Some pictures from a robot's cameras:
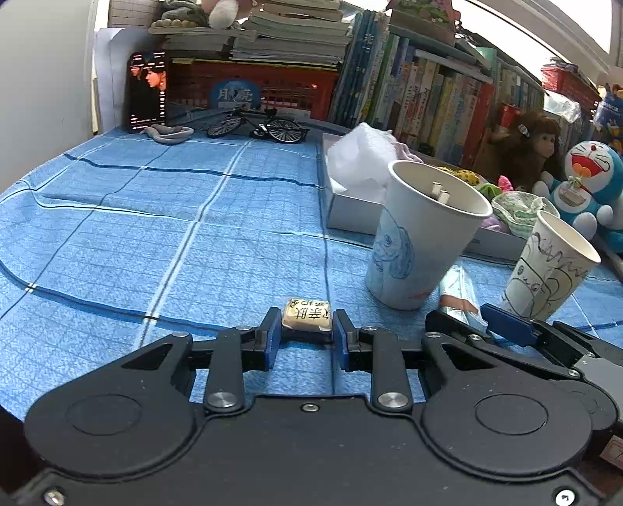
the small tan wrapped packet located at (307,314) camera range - 16.3 cm
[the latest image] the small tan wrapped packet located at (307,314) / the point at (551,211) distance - 31.8 cm
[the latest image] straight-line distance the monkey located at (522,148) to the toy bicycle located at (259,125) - 56.5 cm
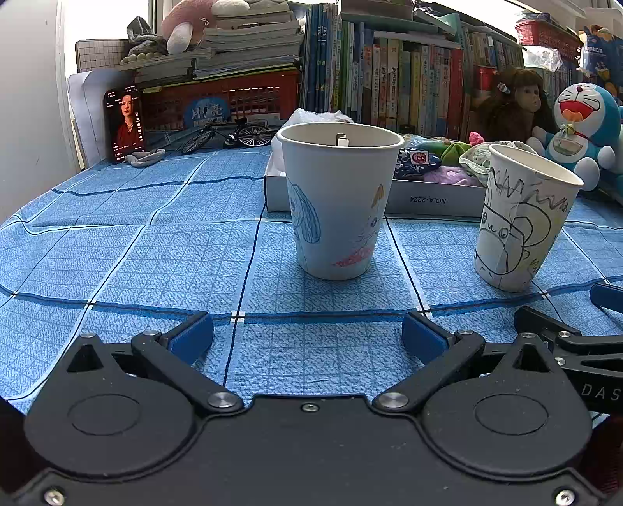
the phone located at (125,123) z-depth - 46.5 cm
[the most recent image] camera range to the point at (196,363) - 13.2 cm
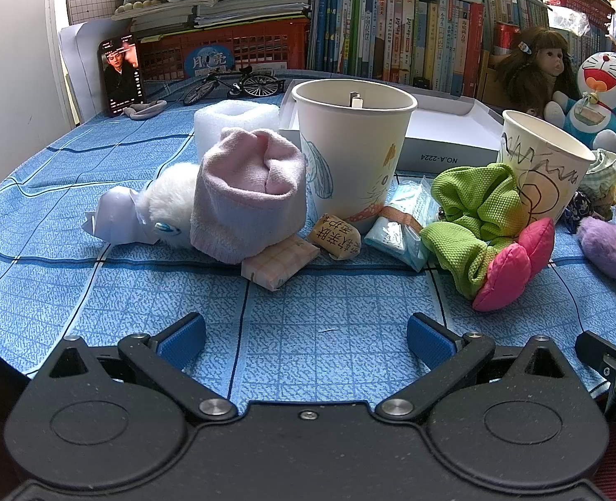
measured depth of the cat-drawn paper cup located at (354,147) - 16.1 cm
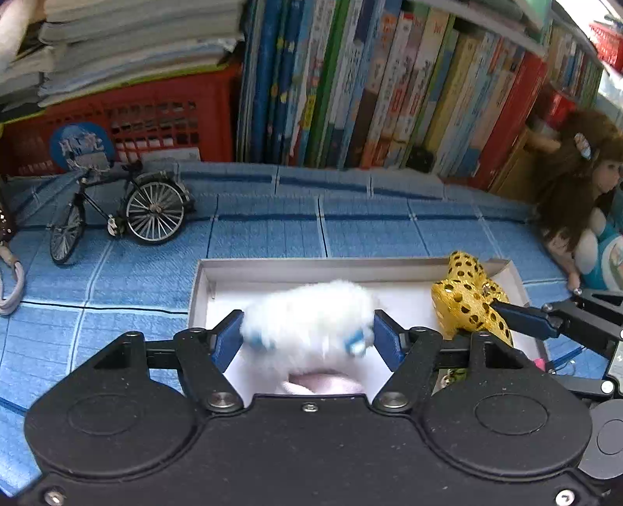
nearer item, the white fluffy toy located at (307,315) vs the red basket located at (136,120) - the white fluffy toy
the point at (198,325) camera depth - 19.6 cm
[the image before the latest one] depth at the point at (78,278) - 17.1 cm
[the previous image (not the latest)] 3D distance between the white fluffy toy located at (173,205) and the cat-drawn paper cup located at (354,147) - 11.0 cm
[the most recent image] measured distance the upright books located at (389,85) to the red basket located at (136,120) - 27.9 cm
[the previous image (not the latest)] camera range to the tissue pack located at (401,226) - 19.4 cm
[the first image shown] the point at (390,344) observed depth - 8.9 cm
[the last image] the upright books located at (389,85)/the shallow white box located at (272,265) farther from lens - the upright books
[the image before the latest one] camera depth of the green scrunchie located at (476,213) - 17.7 cm
